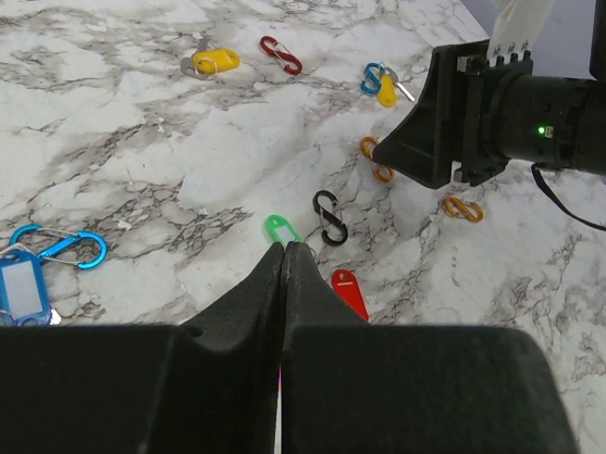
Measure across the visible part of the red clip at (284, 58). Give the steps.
True span ≈ 5.2 cm
Edges: (262, 37), (299, 72)
Span in pixels = √((299 − 262)² + (72 − 37)²) = 51 px
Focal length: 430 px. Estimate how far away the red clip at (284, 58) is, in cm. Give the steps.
Depth = focal length × true span ÷ span in pixels = 430 × 5.2 ÷ 51 = 43.8 cm
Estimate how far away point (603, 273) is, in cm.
51.1
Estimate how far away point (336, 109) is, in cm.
43.3
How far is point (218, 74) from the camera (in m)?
0.38
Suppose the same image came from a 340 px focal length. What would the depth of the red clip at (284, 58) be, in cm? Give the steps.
Depth = focal length × true span ÷ span in pixels = 340 × 5.2 ÷ 51 = 34.7 cm
